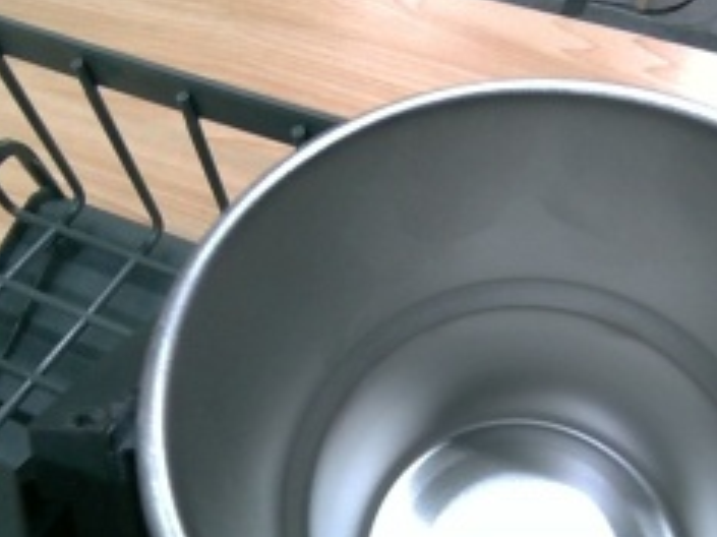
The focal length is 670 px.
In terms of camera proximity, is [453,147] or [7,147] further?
[7,147]

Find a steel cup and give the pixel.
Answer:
(565, 376)

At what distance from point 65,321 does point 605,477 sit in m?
0.148

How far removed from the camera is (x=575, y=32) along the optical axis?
1.014 feet

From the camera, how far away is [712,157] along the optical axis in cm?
6.7

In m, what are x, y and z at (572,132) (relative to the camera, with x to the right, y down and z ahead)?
(0.025, -0.016, 0.074)

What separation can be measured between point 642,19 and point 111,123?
5.002 feet

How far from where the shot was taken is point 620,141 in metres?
0.072

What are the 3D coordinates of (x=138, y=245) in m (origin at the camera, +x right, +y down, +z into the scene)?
(-0.062, -0.006, 0.201)

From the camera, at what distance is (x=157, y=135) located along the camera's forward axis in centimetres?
29.4

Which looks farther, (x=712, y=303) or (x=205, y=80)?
(x=205, y=80)

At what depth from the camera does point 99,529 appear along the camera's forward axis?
0.215ft

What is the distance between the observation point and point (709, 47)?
1355 mm

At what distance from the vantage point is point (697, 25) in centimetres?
140.1

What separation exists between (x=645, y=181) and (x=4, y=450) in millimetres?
176

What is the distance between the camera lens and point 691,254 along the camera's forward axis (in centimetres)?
7.5

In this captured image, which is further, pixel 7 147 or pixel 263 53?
pixel 263 53
